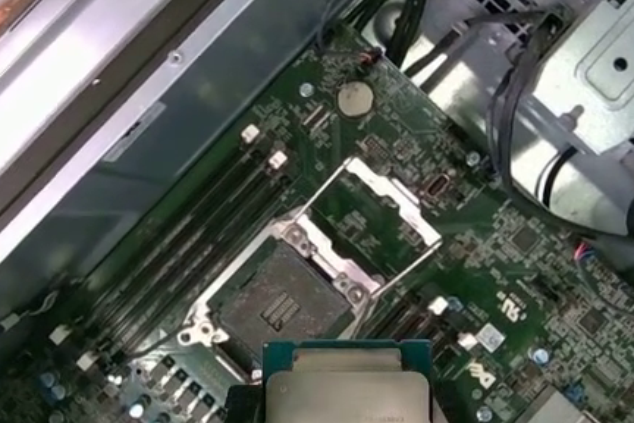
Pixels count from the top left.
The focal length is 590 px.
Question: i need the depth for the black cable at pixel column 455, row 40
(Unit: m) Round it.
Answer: 0.35 meters

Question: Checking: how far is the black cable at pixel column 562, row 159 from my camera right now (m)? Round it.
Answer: 0.33 meters

